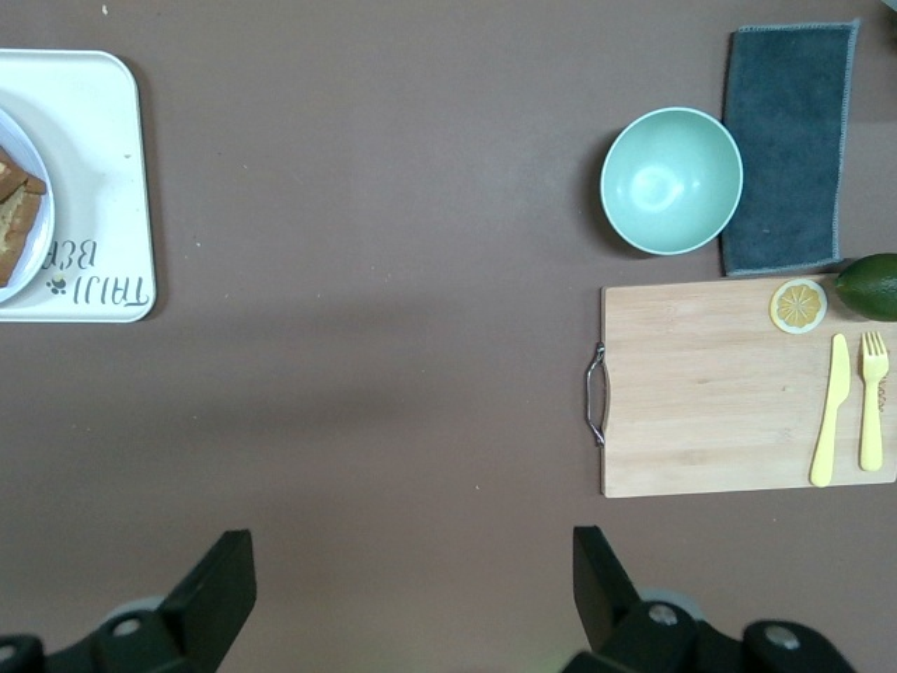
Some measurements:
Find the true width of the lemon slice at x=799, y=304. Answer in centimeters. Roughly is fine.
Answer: Approx. 6 cm
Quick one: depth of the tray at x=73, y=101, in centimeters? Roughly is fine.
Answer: Approx. 54 cm
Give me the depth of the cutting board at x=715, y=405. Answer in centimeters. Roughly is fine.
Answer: Approx. 58 cm
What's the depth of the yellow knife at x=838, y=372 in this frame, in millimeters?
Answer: Approx. 573 mm
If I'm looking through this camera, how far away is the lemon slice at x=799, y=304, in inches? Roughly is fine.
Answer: Approx. 22 in
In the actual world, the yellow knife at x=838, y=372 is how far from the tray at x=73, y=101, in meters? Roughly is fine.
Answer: Approx. 0.84 m
